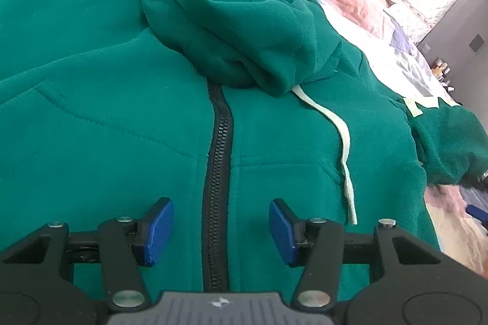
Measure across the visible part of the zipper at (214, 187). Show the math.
Real size ≈ 1.5 cm
Opposite edges: (204, 187), (229, 187)
Apparent size = 229 − 204 = 25 px
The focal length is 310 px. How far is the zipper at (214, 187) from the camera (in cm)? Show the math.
Depth = focal length × real size ÷ apparent size = 310 × 1.5 ÷ 25 = 18.6 cm
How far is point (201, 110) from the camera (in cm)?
21.7
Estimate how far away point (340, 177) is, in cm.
22.4
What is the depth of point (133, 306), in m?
0.058
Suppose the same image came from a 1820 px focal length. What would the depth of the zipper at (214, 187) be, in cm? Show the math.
Depth = focal length × real size ÷ apparent size = 1820 × 1.5 ÷ 25 = 109.2 cm
